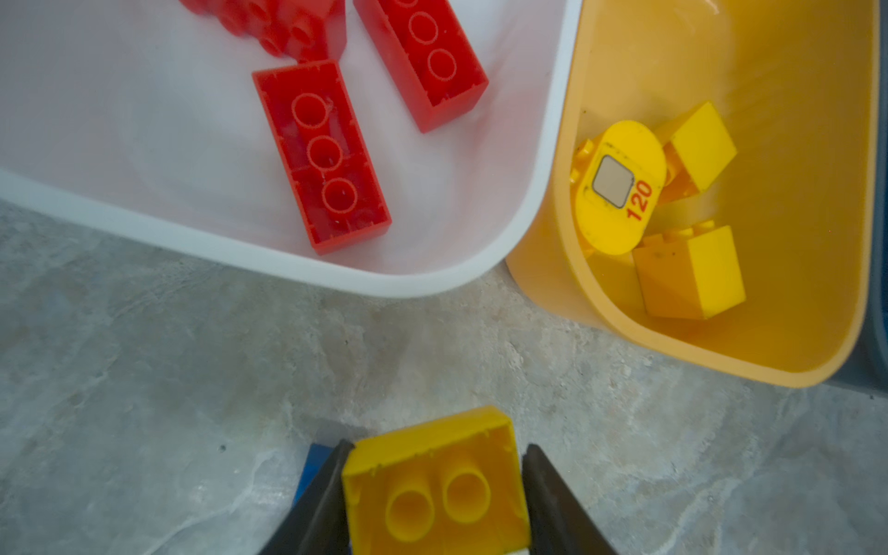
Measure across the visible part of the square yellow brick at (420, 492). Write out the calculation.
True size ~ 4.2 cm
Edge pixels: (346, 505), (520, 476)
Apparent size = sqrt((520 - 346)**2 + (505 - 476)**2) = 176 px
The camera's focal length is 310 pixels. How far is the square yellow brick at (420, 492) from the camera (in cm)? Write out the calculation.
Distance from the camera = focal length * true size / apparent size = 310 * 4.2 / 176 = 7.4 cm
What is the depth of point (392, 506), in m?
0.072
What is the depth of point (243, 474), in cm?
12.9
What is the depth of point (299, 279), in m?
0.078
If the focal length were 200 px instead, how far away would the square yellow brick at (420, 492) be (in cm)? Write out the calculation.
Distance from the camera = focal length * true size / apparent size = 200 * 4.2 / 176 = 4.8 cm
